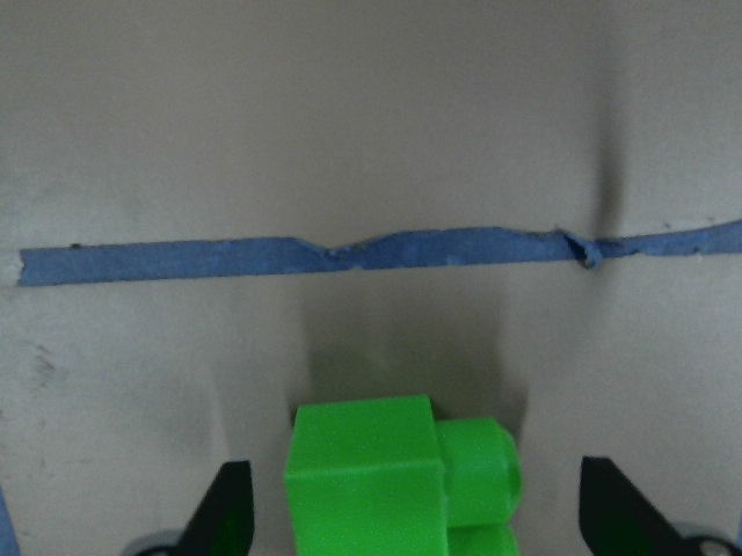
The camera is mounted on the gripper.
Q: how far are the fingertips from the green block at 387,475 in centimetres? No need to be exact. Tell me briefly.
That's about 4 centimetres.
